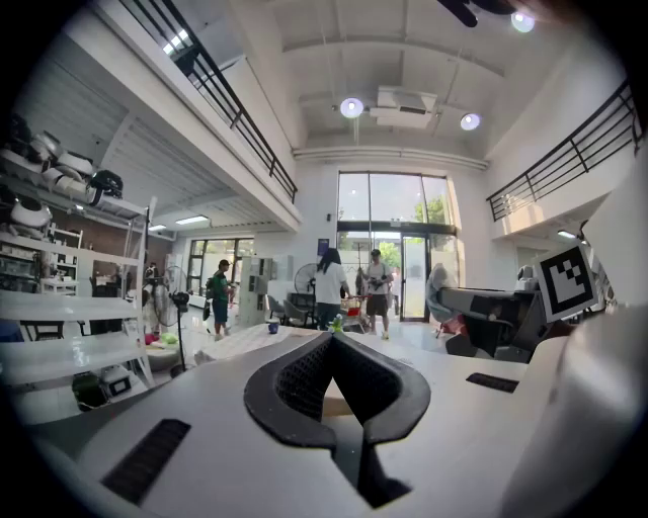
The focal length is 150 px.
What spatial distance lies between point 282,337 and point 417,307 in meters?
4.00

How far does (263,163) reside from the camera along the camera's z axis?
9.104 ft

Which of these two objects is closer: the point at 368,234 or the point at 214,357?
the point at 214,357

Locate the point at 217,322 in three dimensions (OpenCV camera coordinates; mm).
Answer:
(-2369, 1373, 2762)

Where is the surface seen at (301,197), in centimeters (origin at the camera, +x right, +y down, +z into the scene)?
(-76.9, -182.8, 436.4)

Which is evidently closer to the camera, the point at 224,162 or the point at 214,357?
the point at 214,357

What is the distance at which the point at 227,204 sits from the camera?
3124 millimetres

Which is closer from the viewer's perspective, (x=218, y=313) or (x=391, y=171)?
(x=218, y=313)

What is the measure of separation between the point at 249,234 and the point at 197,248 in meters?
2.85

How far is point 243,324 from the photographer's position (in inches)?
143.66

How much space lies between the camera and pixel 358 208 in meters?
4.30

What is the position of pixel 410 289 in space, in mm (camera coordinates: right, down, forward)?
(2270, 846, 3833)

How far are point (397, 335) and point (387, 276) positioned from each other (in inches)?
52.26

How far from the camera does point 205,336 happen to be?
99.52 inches

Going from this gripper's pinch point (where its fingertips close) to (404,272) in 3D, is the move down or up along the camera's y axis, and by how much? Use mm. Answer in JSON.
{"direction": "down", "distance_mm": 325}

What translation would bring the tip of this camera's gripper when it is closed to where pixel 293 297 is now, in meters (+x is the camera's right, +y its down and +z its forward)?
(-0.862, 0.936, 3.640)

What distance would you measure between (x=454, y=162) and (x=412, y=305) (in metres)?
4.56

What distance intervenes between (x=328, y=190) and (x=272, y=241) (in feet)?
7.25

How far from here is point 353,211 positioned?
14.136 ft

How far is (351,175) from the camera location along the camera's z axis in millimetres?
4493

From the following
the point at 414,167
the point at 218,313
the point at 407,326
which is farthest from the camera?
the point at 414,167

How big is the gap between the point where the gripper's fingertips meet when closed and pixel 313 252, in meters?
4.01

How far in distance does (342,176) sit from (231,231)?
406.4 centimetres

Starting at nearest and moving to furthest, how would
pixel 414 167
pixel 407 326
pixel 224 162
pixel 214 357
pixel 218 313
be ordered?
pixel 214 357 → pixel 224 162 → pixel 218 313 → pixel 407 326 → pixel 414 167

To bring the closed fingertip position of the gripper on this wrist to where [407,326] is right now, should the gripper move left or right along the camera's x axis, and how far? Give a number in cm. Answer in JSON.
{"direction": "right", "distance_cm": 203.7}

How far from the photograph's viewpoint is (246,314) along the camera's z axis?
368.8 centimetres

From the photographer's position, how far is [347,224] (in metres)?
4.26
